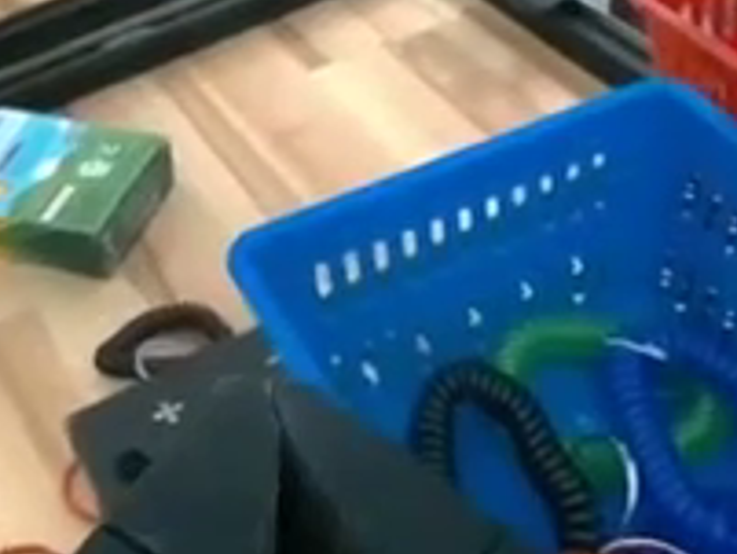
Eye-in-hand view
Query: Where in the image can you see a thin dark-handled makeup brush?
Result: I can't answer that: there isn't a thin dark-handled makeup brush in the photo.
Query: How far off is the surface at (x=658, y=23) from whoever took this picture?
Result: I'd say 0.302 m.
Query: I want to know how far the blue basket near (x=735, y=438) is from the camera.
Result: Close to 0.264 m.
